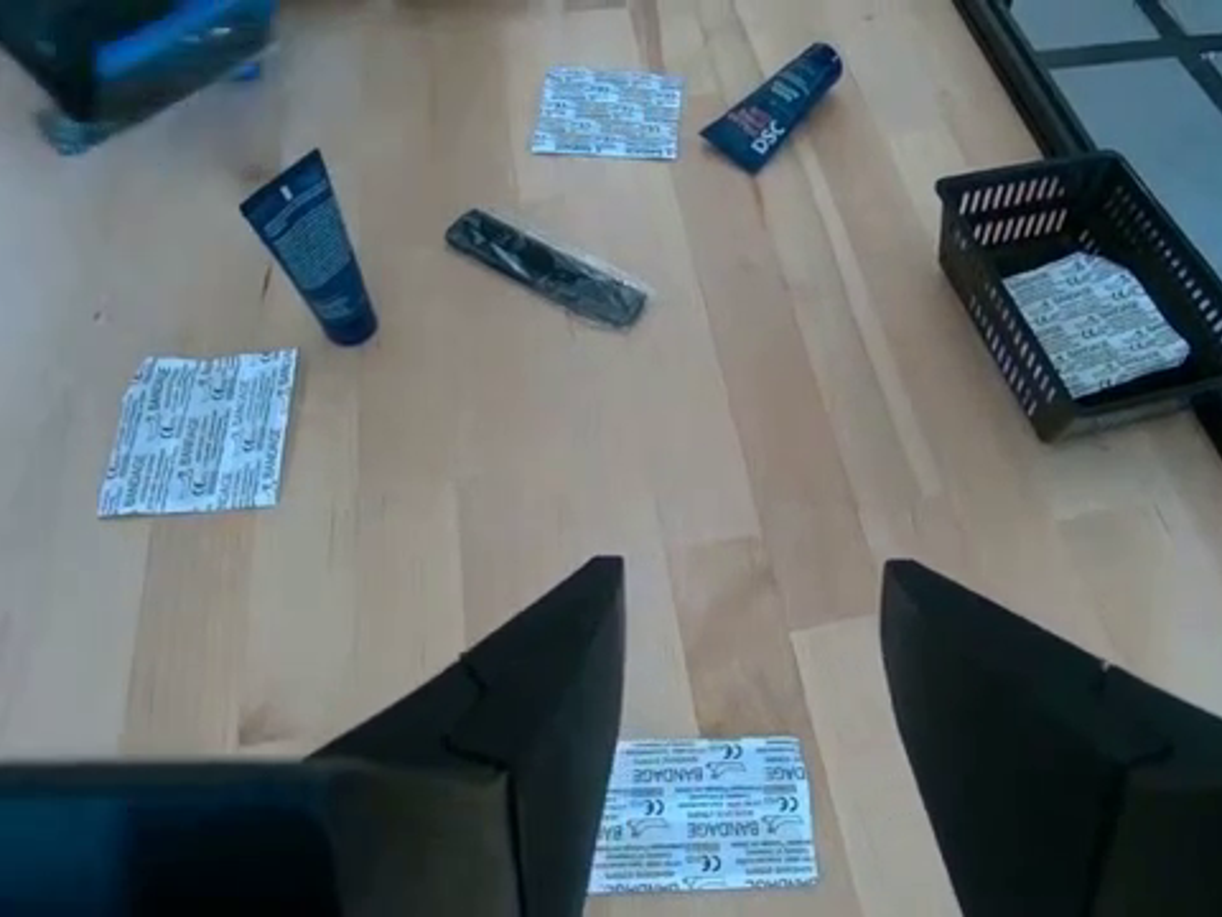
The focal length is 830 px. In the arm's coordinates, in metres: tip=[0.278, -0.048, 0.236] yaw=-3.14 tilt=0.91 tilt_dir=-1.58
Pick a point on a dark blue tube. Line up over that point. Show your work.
Dark blue tube: pixel (294, 215)
Where the gripper would land: (701, 837)
Error right in the image ≈ -0.185 m
Error up in the image ≈ 0.243 m
Image right, in the arm's axes = (cos(yaw), sin(yaw)) = (cos(-3.14), sin(-3.14)) = (-1.000, -0.002)
Image up, in the arm's axes = (-sin(yaw), cos(yaw)) = (0.002, -1.000)
Move = error right × image right + error up × image up = -0.185 × (-1.000, -0.002) + 0.243 × (0.002, -1.000) = (0.185, -0.243) m
Target = tip + move = (0.278, -0.048) + (0.185, -0.243) = (0.463, -0.291) m
Length of the move = √(0.185² + (-0.243)²) = 0.305 m
Lined up before moving (within 0.02 m)? 0.305 ≥ 0.02, so no
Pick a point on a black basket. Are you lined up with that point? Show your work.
Black basket: pixel (1029, 215)
Where the gripper would land: (701, 837)
Error right in the image ≈ 0.188 m
Error up in the image ≈ 0.321 m
Image right, in the arm's axes = (cos(yaw), sin(yaw)) = (cos(-3.14), sin(-3.14)) = (-1.000, -0.002)
Image up, in the arm's axes = (-sin(yaw), cos(yaw)) = (0.002, -1.000)
Move = error right × image right + error up × image up = 0.188 × (-1.000, -0.002) + 0.321 × (0.002, -1.000) = (-0.187, -0.321) m
Target = tip + move = (0.278, -0.048) + (-0.187, -0.321) = (0.091, -0.369) m
Length of the move = √((-0.187)² + (-0.321)²) = 0.371 m
Lined up (within 0.02 m)? 0.371 ≥ 0.02, so no
